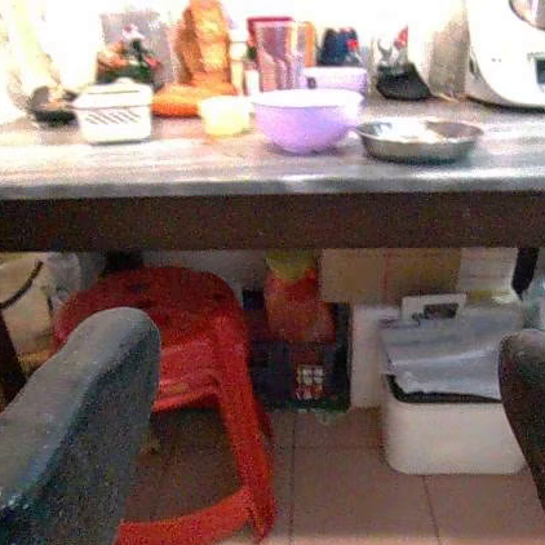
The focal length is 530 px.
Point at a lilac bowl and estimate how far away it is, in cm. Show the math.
Pixel: (313, 128)
Opposite edges: (256, 121), (355, 121)
Apparent size = 355 - 256 = 99 px
Actual size ≈ 12.3 cm
Depth = focal length · actual size / apparent size = 530 · 12.3 / 99 = 65.8 cm
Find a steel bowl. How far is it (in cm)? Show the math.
Pixel: (421, 149)
Opposite edges: (362, 140), (475, 140)
Apparent size = 475 - 362 = 113 px
Actual size ≈ 12.8 cm
Depth = focal length · actual size / apparent size = 530 · 12.8 / 113 = 60.0 cm
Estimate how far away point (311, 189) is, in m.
0.57
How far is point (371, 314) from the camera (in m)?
1.15
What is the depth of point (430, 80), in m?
1.11
